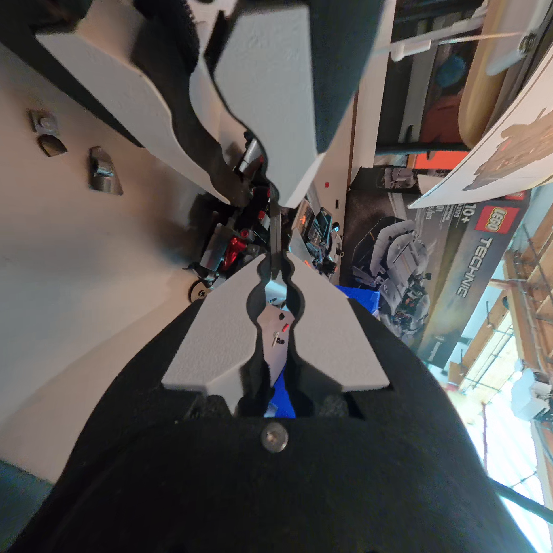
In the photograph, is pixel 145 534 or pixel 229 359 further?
pixel 229 359

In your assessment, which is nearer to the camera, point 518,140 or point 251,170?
point 251,170

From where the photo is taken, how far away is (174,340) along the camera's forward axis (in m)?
0.076

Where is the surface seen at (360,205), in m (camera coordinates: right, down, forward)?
(0.165, -0.140, 0.457)

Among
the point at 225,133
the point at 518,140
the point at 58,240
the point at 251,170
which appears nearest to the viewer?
the point at 58,240

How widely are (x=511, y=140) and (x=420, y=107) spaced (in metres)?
1.068

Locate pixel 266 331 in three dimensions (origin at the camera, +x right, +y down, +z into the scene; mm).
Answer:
(-14, 78, 328)

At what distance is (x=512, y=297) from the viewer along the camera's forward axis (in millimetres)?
4911

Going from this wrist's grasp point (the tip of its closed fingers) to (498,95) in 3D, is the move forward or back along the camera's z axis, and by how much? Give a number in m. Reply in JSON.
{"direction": "forward", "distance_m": 0.051}

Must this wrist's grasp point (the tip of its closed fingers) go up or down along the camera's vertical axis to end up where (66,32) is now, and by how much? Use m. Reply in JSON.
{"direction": "up", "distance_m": 0.044}

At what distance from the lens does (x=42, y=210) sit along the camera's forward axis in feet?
0.361

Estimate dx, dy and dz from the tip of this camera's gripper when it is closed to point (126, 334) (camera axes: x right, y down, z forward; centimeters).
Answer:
(-10.4, 5.5, 0.7)

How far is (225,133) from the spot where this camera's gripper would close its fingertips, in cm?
11.1

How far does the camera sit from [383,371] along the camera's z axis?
68 millimetres

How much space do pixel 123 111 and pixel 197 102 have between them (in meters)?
0.032

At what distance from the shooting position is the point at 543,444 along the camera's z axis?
10.522 ft

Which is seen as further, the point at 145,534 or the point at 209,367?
the point at 209,367

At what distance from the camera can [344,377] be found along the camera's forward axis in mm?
65

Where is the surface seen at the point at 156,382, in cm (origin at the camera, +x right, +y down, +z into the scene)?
(-3.3, 2.9, 6.4)

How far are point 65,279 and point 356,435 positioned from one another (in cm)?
15.3

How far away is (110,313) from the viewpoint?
14.7 centimetres

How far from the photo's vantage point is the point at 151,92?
0.068 m

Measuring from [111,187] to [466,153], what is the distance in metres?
1.715

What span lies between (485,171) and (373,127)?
310mm

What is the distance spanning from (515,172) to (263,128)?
0.340 metres

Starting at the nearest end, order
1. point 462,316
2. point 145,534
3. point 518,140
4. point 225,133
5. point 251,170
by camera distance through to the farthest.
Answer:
1. point 145,534
2. point 251,170
3. point 225,133
4. point 518,140
5. point 462,316

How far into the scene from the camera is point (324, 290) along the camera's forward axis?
99 millimetres
